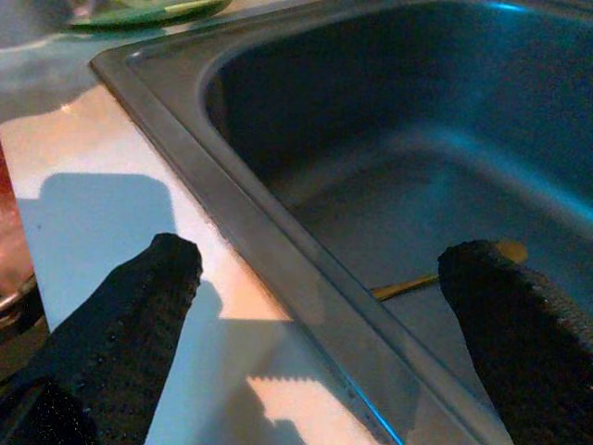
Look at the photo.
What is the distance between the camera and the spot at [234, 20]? About 0.314 m from the camera.
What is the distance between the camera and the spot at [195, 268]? About 0.099 m from the camera.
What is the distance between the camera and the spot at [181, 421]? About 0.102 m from the camera.
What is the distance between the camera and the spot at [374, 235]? About 0.379 m from the camera.
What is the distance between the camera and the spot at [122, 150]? About 0.191 m from the camera.
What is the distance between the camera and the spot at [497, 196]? About 0.401 m from the camera.
